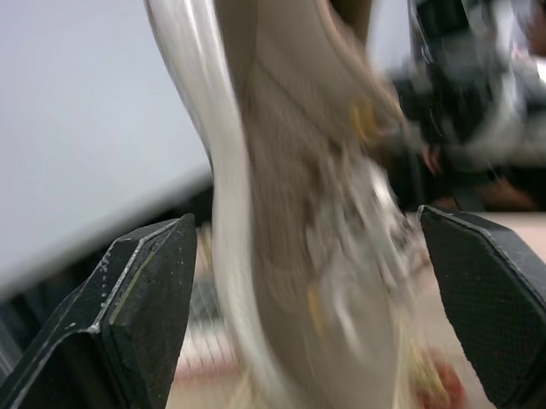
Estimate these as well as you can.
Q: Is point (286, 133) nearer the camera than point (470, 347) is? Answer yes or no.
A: no
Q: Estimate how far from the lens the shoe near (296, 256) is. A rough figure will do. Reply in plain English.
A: In this image, the depth of the shoe near (296, 256) is roughly 5 inches.
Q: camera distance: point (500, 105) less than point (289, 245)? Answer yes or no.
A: no
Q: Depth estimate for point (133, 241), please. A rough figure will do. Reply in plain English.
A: The estimated depth of point (133, 241) from the camera is 3 inches.
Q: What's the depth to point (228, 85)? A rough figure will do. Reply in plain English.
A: From the look of it, point (228, 85) is 4 inches from the camera.
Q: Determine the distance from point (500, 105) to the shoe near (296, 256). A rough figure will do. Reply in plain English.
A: A straight line from point (500, 105) to the shoe near (296, 256) would be 7 inches long.
